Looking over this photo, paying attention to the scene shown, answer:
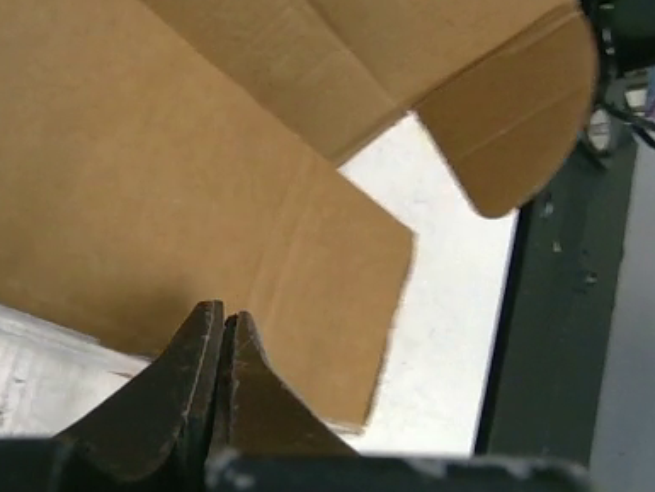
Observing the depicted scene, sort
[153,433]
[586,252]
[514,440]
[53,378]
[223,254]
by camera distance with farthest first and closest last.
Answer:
1. [586,252]
2. [514,440]
3. [53,378]
4. [223,254]
5. [153,433]

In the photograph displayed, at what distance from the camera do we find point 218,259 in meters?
0.167

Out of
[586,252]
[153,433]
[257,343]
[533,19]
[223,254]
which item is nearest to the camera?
[153,433]

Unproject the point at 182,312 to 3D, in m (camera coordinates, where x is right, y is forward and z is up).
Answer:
(-0.035, 0.160, -0.016)

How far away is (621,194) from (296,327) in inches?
16.76

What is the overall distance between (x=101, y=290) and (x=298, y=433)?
3.17 inches

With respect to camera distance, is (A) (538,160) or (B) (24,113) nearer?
(B) (24,113)

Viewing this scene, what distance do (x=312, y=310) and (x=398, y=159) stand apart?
0.558 feet

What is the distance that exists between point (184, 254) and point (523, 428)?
12.93 inches

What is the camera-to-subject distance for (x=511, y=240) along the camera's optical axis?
1.397 feet

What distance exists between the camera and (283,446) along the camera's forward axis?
0.248ft

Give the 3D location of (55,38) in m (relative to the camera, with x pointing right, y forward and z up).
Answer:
(-0.056, 0.133, 0.043)

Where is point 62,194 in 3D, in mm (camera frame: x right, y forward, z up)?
(-57, 137, 11)

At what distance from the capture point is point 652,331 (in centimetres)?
58.4

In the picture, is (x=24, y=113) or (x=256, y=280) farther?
(x=256, y=280)

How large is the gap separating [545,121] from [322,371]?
10.1cm

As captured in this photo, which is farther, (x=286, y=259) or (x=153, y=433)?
(x=286, y=259)

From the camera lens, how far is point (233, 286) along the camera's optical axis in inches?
6.72

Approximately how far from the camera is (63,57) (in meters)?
0.135

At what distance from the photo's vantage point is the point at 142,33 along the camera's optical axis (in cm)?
14.8

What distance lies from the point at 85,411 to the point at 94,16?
136mm

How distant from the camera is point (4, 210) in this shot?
0.128 metres

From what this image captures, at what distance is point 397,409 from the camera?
34.1 cm
